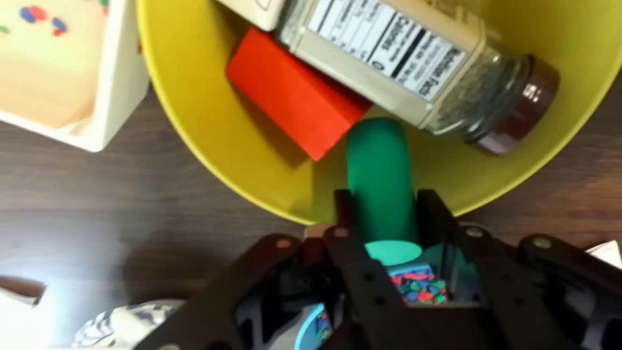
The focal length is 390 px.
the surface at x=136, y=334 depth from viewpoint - 27 cm
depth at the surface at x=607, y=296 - 10 cm
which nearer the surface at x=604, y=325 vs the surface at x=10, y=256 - the surface at x=604, y=325
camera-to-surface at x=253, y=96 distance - 17 cm
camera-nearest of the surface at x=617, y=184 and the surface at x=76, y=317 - the surface at x=617, y=184
